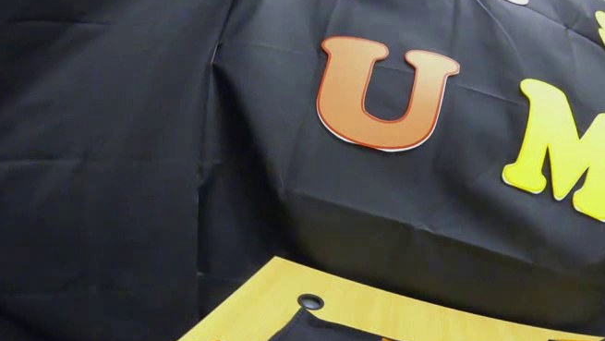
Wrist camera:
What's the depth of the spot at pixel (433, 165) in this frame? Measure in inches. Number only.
23.0
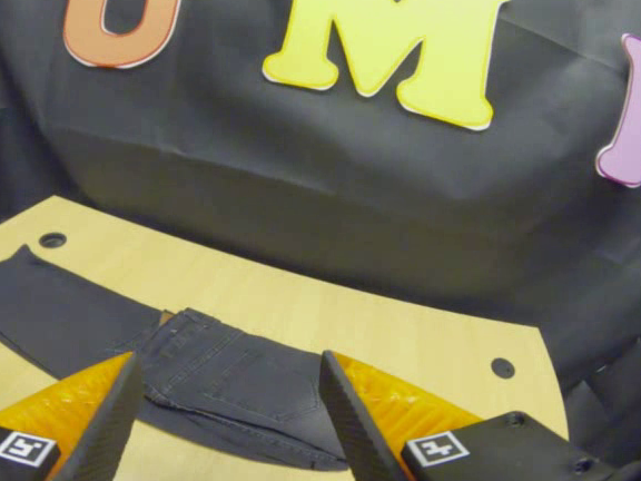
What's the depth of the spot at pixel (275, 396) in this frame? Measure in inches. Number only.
15.2
